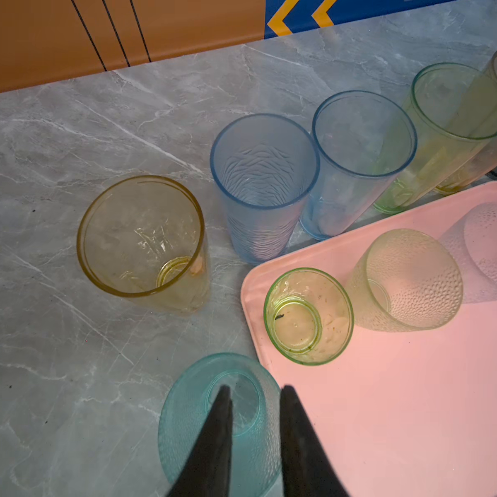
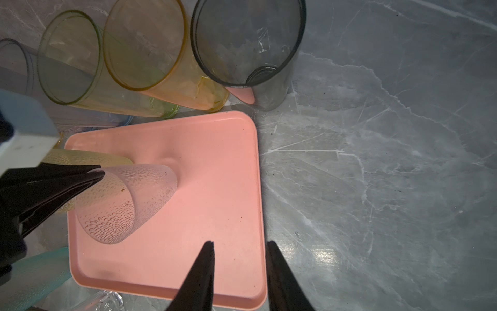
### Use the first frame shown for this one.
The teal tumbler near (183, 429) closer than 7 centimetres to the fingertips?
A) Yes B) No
B

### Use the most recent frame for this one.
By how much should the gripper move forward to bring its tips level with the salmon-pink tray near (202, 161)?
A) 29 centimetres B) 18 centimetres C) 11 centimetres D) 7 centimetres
B

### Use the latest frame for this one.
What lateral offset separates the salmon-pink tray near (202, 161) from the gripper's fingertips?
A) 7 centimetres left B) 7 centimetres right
A

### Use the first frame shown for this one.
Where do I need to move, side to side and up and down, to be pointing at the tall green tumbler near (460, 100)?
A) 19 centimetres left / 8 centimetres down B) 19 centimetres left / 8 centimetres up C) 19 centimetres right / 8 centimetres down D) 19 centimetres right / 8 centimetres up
D

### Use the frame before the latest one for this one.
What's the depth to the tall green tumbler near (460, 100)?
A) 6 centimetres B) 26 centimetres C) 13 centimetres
B

